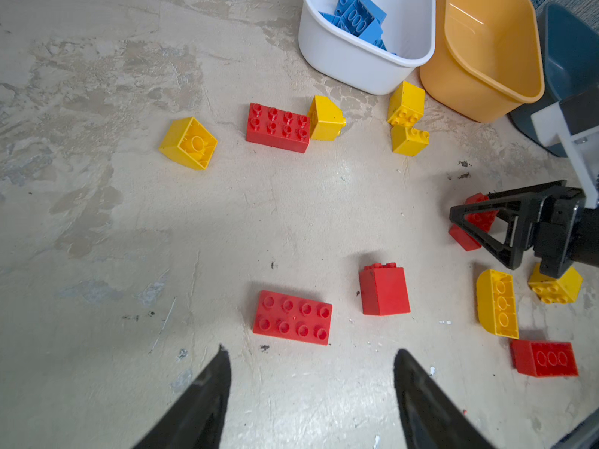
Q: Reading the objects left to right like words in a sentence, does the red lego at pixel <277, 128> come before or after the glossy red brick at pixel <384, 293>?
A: before
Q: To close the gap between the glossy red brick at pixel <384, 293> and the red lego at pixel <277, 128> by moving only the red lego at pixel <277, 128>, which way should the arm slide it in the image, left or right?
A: right
